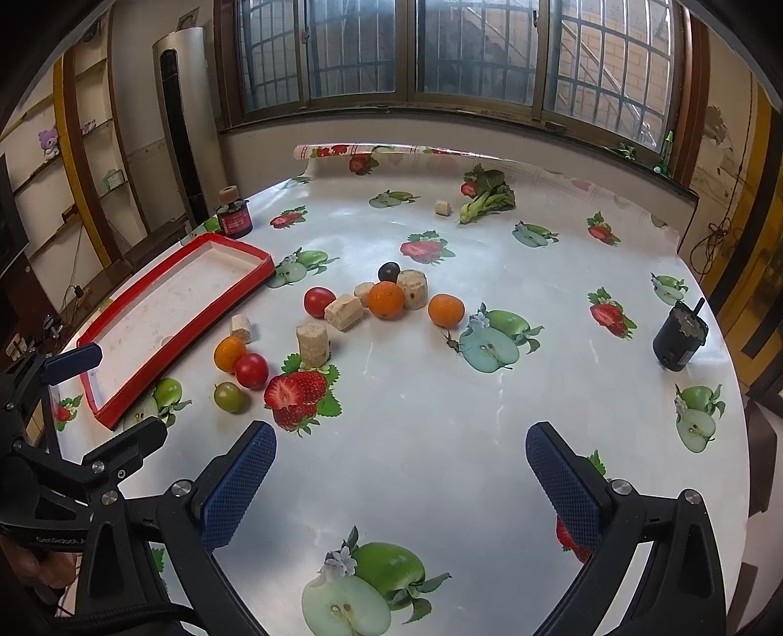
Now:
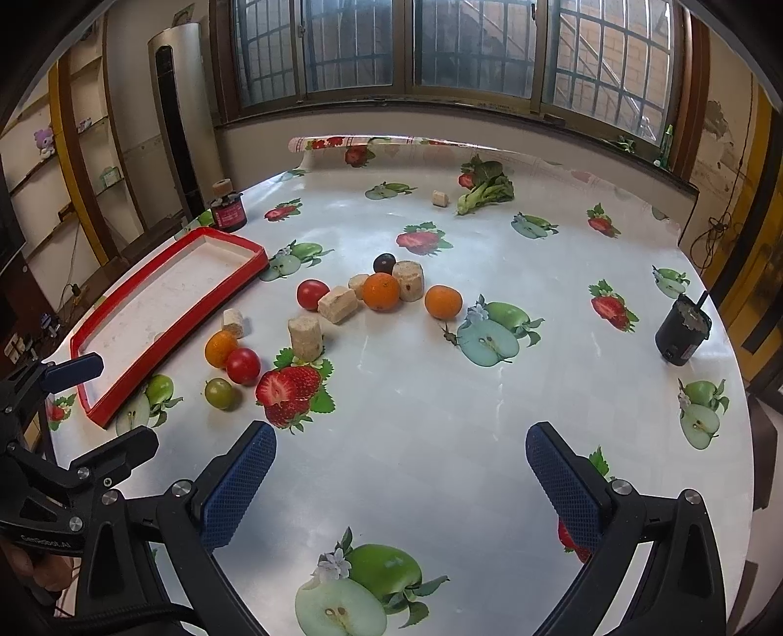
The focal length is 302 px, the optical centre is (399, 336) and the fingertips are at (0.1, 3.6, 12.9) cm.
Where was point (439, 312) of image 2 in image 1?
[442, 320]
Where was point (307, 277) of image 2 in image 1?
[313, 284]
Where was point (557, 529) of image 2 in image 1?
[556, 528]
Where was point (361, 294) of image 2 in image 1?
[367, 302]
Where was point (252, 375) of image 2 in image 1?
[260, 380]
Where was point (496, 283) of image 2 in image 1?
[497, 291]
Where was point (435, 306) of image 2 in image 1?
[438, 314]
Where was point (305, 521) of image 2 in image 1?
[311, 520]
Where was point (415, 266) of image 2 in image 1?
[419, 275]
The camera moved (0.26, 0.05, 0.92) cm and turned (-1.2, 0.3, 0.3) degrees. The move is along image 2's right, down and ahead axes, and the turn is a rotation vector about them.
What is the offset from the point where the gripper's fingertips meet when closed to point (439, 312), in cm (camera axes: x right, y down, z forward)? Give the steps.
Match in image 1: (442, 320)
Lens distortion: small
Corrected for the turn = (442, 320) rotated by (1.2, -0.3, -0.3) degrees = (440, 313)
Parallax in x = 440 − 439 = 1 px, too small to triangulate
Estimated depth ≈ 27.9 cm
Right of the camera = (x − centre x) × depth ÷ focal length = (439 − 399) × 27.9 ÷ 302 = 3.7 cm
Down from the camera = (y − centre y) × depth ÷ focal length = (312 − 336) × 27.9 ÷ 302 = -2.2 cm
From the fingertips = (right, down, depth) − fingertips = (3.7, -2.2, 27.9) − (0.1, 3.6, 12.9) = (3.6, -5.8, 15.0) cm
Between the fingers? no
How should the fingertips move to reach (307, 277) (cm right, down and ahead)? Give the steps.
Match in image 1: (313, 284)
Lens distortion: small
Corrected for the turn = (313, 284) rotated by (1.2, -0.3, -0.3) degrees = (311, 278)
Parallax in x = 311 − 307 = 4 px, too small to triangulate
Estimated depth ≈ 34.1 cm
Right of the camera ≈ -10.9 cm
Down from the camera ≈ -7.1 cm
From the fingertips = (right, down, depth) − fingertips = (-10.9, -7.1, 34.1) − (0.1, 3.6, 12.9) = (-11.0, -10.7, 21.2) cm
Between the fingers? no
